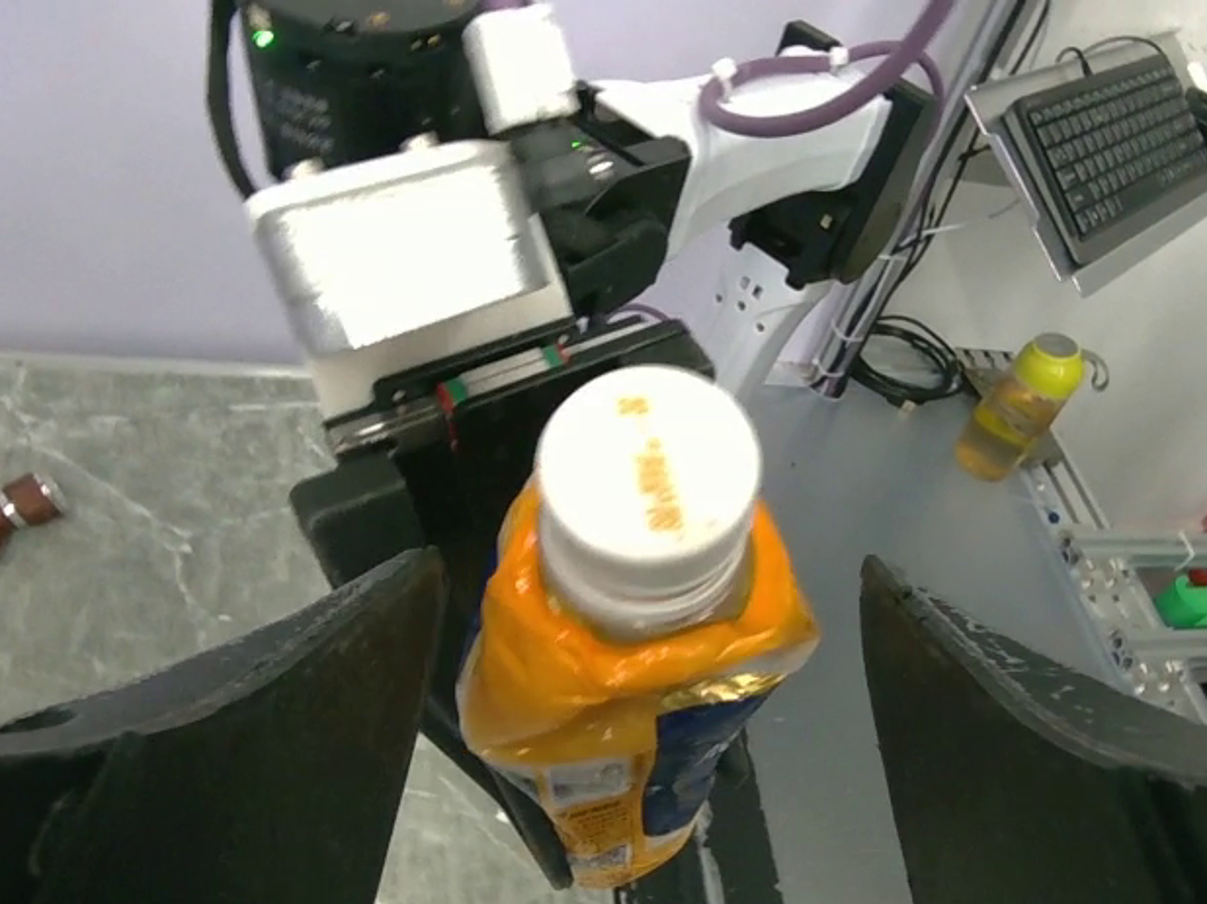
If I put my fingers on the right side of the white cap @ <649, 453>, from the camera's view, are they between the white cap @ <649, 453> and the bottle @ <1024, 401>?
Yes.

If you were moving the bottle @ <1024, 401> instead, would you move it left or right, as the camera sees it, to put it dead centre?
Left.

